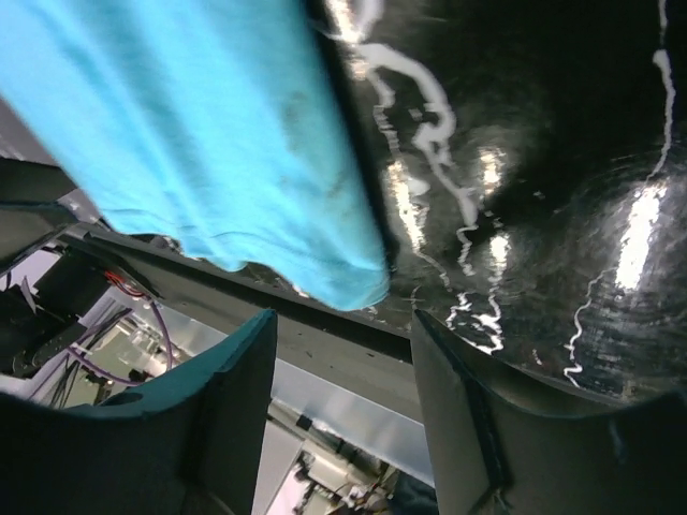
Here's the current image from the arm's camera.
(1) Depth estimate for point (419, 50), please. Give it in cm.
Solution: About 8.5 cm from the camera.
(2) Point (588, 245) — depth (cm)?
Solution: Roughly 10.4 cm.
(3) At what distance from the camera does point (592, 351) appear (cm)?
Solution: Around 14.1 cm.
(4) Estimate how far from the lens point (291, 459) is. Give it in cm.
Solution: Its depth is about 200.1 cm.
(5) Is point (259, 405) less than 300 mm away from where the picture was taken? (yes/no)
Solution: yes
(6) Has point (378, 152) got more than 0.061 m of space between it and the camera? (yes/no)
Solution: yes
